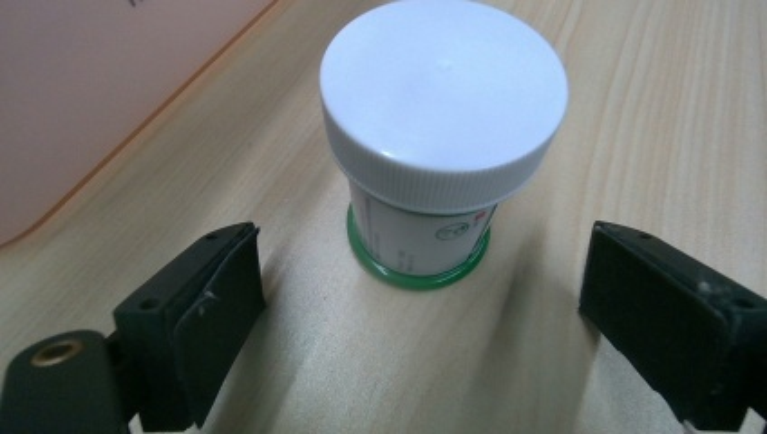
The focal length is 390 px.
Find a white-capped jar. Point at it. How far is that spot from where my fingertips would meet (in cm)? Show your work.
Where the fingertips would meet: pixel (417, 243), depth ~ 11.4 cm
White-capped jar: pixel (435, 136), depth ~ 5.8 cm
Ahead = object depth - fingertip depth = 5.8 - 11.4 = -5.6 cm
Right of the fingertips ~ -0.2 cm
Down from the fingertips ~ -1.9 cm
Distance = sqrt(ahead**2 + right**2 + down**2) = sqrt((-5.6)**2 + (-0.2)**2 + (-1.9)**2) = 5.9 cm
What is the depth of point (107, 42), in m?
0.10
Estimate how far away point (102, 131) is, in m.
0.11
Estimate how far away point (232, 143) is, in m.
0.13
